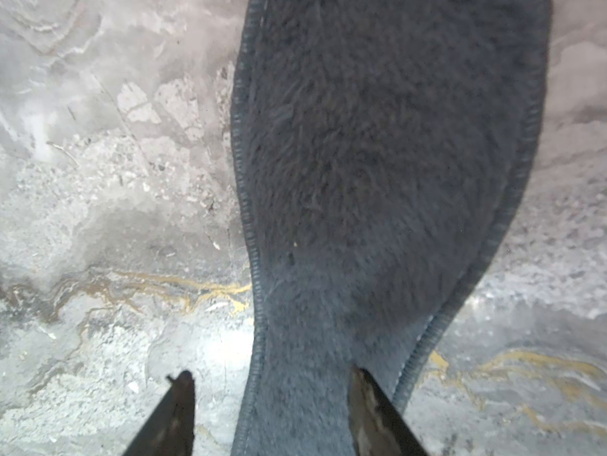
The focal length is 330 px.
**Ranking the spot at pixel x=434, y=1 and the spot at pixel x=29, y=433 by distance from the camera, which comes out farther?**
The spot at pixel x=29, y=433.

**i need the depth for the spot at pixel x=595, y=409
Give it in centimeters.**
12.4 centimetres.

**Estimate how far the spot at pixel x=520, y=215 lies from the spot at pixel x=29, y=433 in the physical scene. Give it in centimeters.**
26.6 centimetres.

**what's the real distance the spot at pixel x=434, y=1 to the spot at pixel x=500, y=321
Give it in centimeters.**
9.4 centimetres.

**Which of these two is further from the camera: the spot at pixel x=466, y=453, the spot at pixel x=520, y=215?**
The spot at pixel x=466, y=453.

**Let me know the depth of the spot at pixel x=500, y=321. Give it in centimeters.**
11.7 centimetres.

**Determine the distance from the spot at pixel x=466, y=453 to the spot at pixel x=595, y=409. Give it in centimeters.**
4.5 centimetres.

